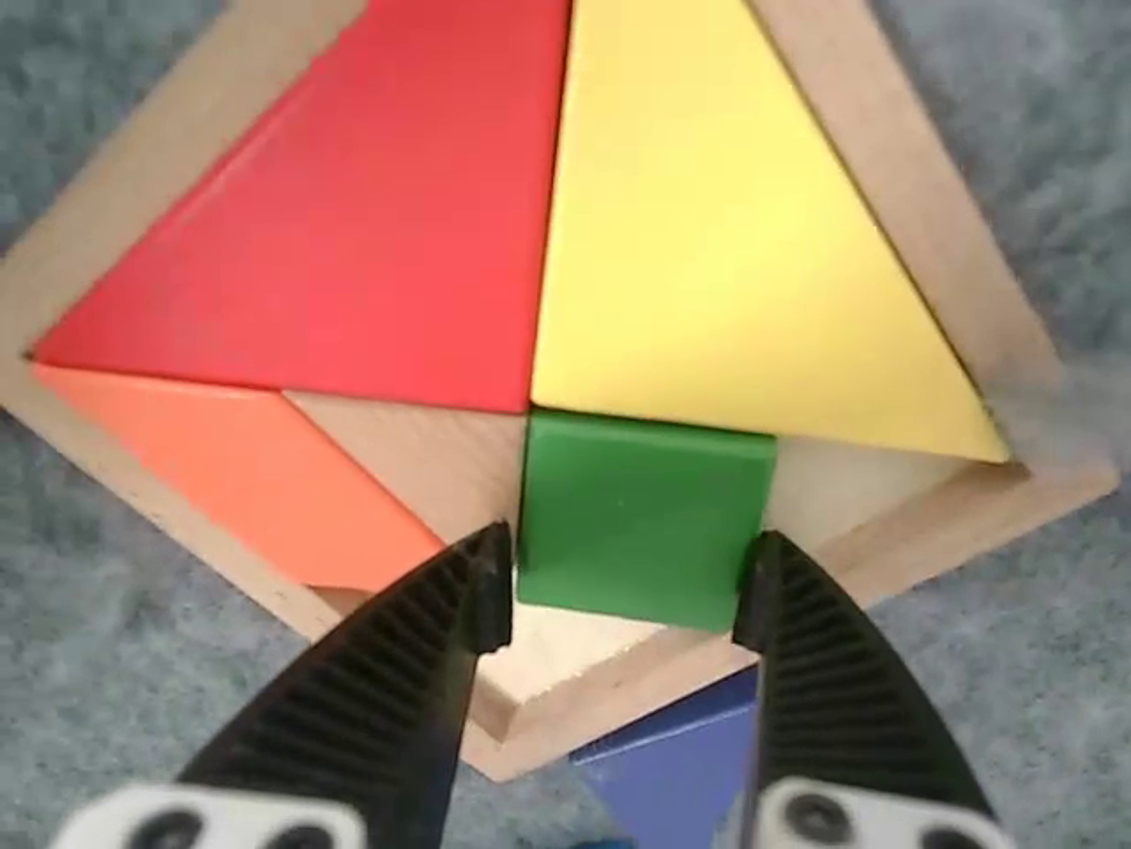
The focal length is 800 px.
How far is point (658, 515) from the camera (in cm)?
11.9
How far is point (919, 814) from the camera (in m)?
0.072
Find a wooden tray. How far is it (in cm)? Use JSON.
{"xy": [910, 197], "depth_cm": 9.9}
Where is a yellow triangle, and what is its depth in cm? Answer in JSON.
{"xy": [725, 232], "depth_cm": 10.1}
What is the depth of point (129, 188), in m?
0.100
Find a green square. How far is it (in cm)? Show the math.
Pixel: (645, 504)
Edge pixels: (521, 505), (754, 536)
Span in the image = sqrt((754 - 521)**2 + (536 - 505)**2) = 235 px
True span ~ 3.5 cm
Depth = focal length * true span / span in the image = 800 * 3.5 / 235 = 11.9 cm
